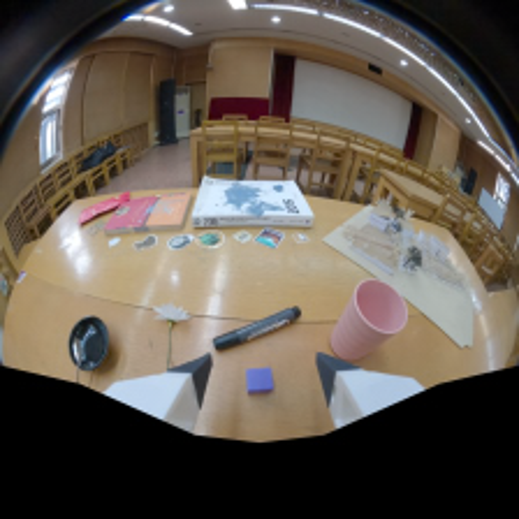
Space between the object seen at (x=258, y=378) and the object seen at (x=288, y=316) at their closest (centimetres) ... 4.3 centimetres
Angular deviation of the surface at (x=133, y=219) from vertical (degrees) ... 89°
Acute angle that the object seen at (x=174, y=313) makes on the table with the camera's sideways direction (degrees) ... 2°
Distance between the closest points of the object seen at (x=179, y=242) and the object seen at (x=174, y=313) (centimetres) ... 15.4 centimetres
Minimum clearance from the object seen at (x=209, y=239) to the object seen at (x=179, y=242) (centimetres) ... 0.8 centimetres
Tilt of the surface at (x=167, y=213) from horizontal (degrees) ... 0°
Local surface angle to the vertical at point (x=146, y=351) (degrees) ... 90°
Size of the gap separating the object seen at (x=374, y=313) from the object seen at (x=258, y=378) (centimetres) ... 9.6 centimetres
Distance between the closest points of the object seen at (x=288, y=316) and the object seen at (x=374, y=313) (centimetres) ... 5.0 centimetres
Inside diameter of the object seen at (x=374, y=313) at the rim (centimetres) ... 7.6 centimetres
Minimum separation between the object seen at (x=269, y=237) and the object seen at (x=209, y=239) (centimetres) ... 6.7 centimetres
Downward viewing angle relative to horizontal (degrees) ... 44°
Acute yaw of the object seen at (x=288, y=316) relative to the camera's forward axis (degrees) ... 61°
